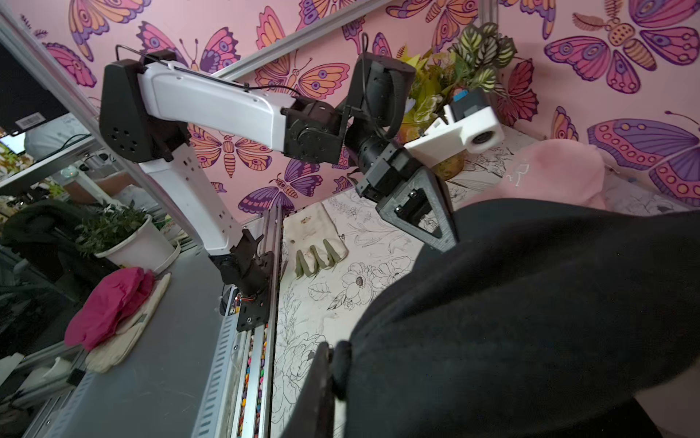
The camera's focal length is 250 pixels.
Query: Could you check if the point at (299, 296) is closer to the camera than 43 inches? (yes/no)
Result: yes
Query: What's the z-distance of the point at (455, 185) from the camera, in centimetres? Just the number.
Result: 60.0
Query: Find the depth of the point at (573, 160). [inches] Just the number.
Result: 15.3
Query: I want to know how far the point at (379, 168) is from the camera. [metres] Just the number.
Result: 0.250
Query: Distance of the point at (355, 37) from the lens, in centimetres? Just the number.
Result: 62.6
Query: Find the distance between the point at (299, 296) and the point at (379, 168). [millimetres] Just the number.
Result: 375
